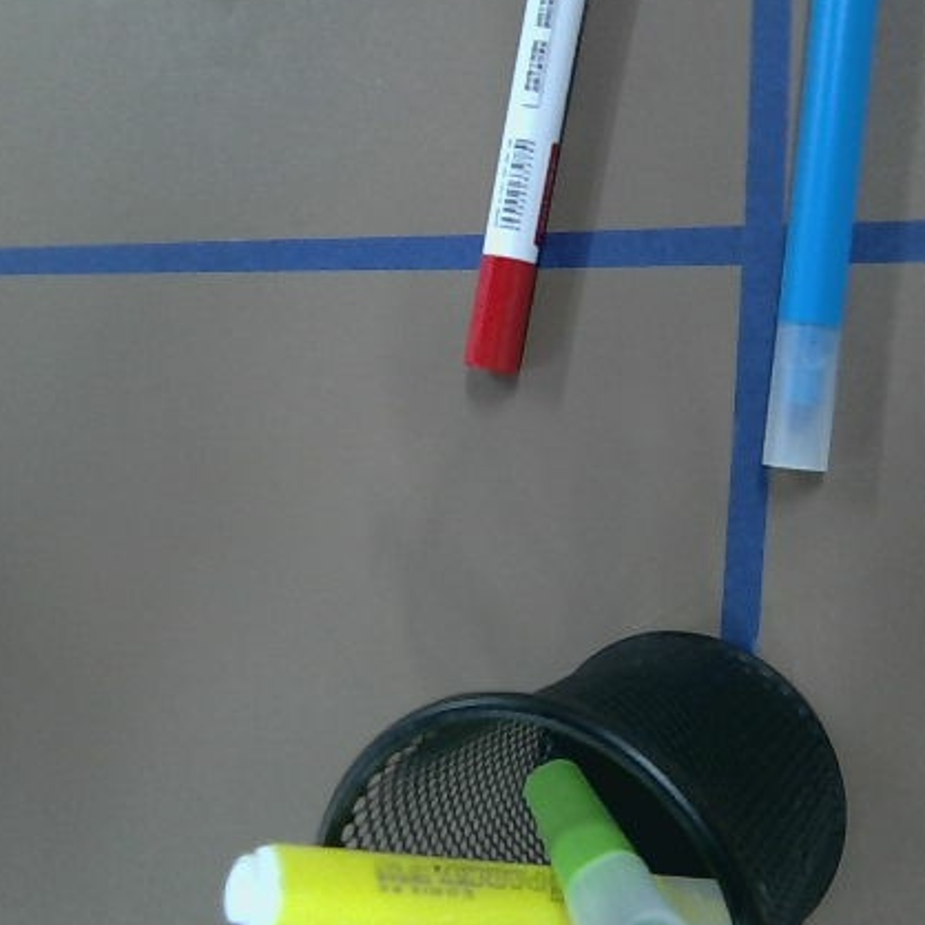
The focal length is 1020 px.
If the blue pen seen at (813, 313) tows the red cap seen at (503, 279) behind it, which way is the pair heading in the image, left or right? right
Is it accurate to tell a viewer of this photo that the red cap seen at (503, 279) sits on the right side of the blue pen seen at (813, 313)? no
